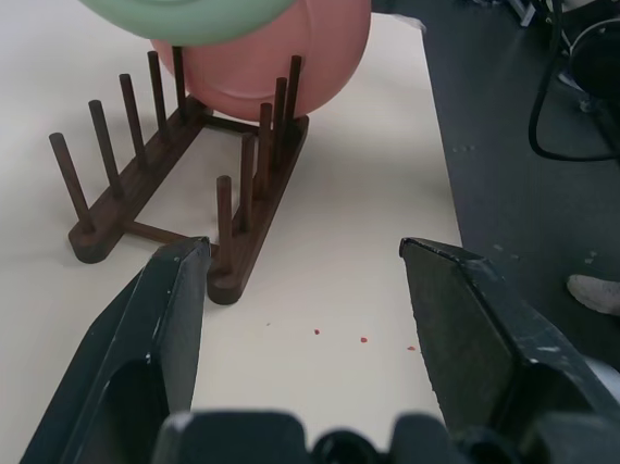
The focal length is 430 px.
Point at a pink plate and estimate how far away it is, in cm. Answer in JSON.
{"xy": [232, 76], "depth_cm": 32.1}
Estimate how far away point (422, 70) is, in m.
0.485
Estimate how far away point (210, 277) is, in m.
0.251
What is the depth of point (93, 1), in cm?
20.9
